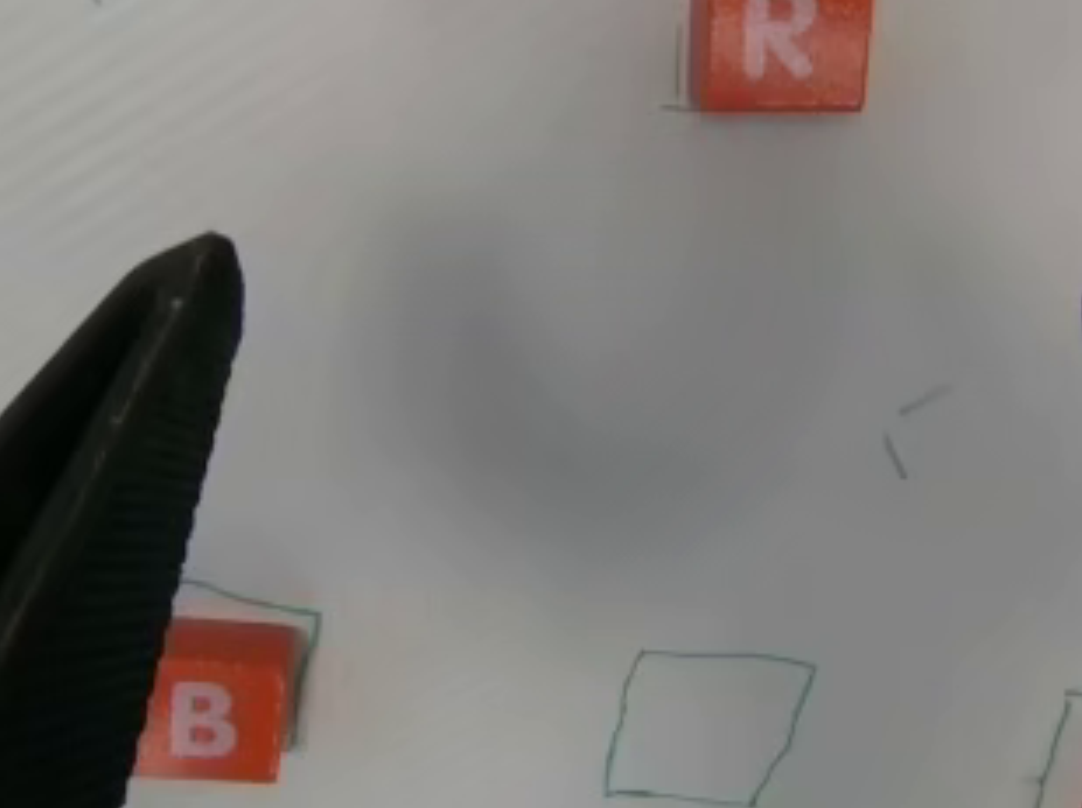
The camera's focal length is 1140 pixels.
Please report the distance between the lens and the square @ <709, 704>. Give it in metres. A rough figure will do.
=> around 0.26 metres
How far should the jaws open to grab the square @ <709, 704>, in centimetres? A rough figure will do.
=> around 4 centimetres
